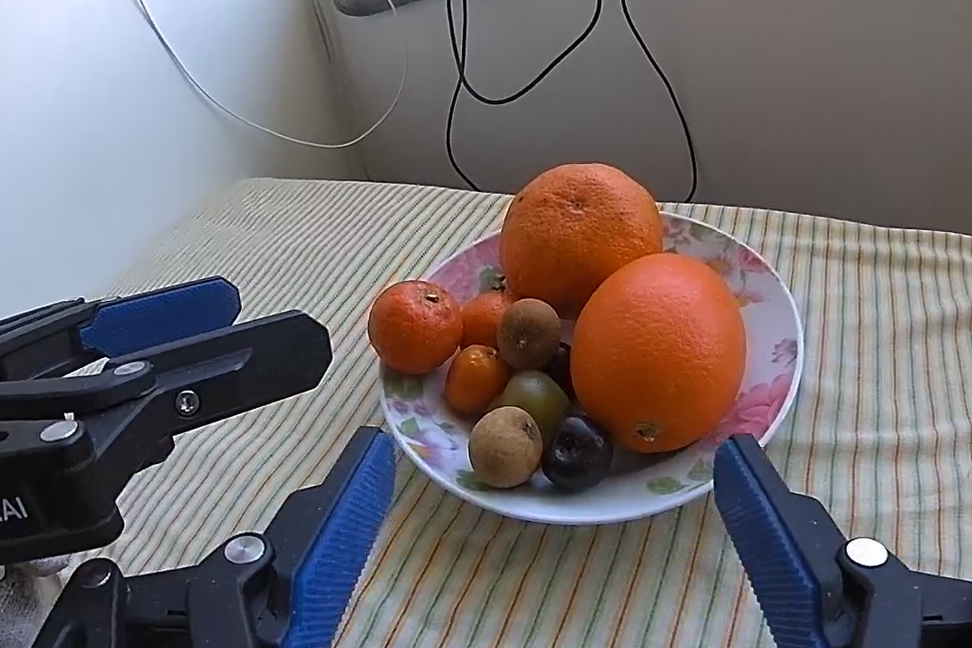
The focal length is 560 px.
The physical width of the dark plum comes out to 21 millimeters.
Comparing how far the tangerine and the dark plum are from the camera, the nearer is the dark plum.
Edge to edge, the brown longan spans 25 millimeters.
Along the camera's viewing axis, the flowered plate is 226 millimeters out.
